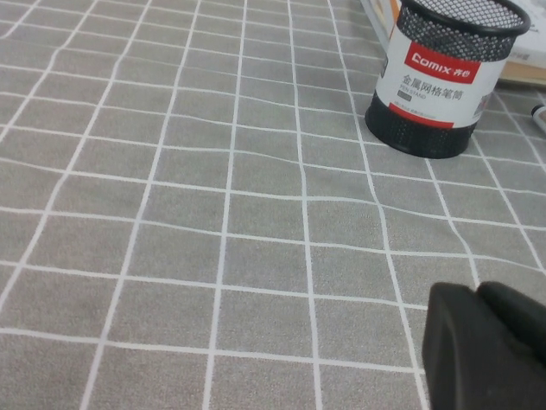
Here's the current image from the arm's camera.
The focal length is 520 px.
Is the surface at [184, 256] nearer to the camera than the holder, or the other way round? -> The surface at [184, 256] is closer to the camera.
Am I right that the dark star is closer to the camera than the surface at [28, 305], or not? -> No dark star in view, so I can't say.
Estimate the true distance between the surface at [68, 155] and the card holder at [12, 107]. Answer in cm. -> I can't see the card holder here.
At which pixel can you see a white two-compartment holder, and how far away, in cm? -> I can't see the white two-compartment holder here.
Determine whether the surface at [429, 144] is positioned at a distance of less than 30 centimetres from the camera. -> no
